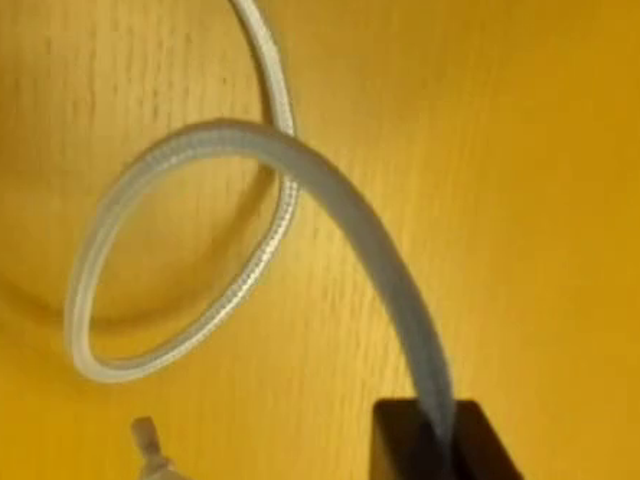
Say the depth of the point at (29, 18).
Around 28.4 centimetres.

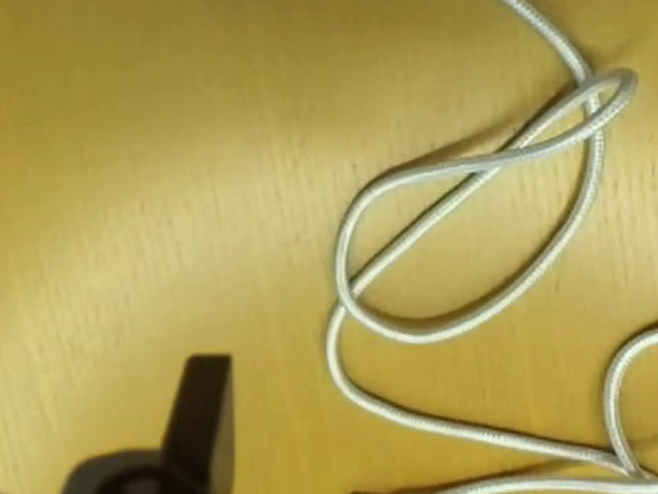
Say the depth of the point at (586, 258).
Around 41.8 centimetres.

